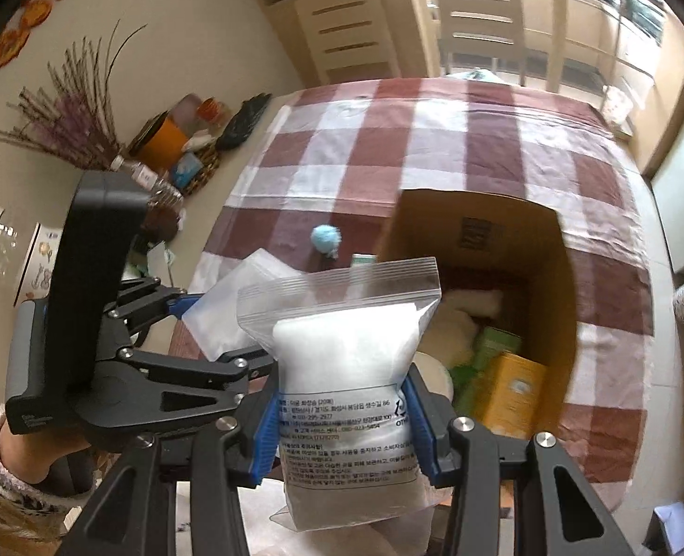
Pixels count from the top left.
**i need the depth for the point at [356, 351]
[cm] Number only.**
9.8

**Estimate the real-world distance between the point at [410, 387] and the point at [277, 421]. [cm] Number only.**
4.9

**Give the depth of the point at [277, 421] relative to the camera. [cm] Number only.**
9.0

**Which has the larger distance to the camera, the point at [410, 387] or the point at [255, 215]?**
point at [255, 215]

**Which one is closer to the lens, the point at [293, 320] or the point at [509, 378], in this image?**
point at [293, 320]

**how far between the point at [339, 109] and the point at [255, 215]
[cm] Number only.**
29.3

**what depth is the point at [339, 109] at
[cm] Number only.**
53.8

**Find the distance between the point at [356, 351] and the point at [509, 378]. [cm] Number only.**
15.4

